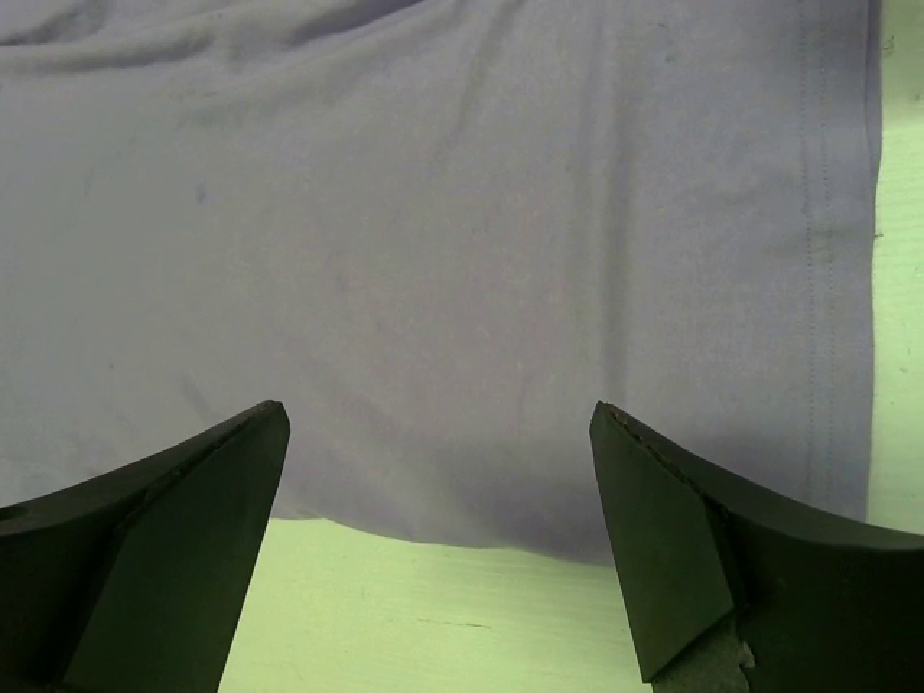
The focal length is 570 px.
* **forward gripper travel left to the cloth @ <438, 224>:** 13.5 cm.
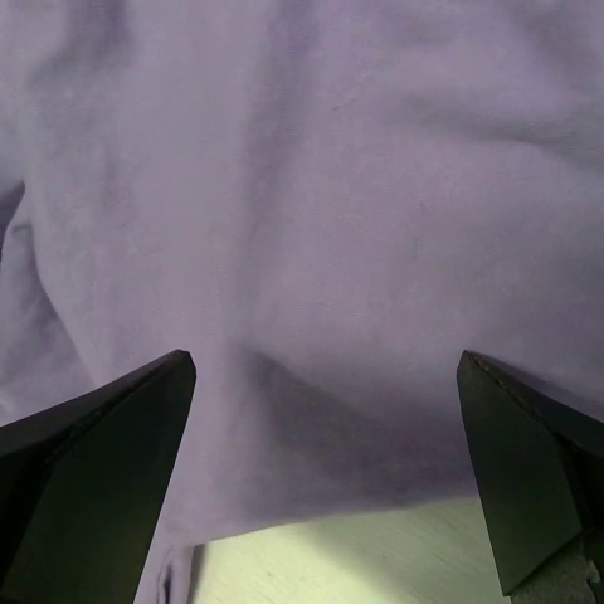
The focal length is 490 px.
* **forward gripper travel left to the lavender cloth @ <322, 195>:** 4.7 cm.
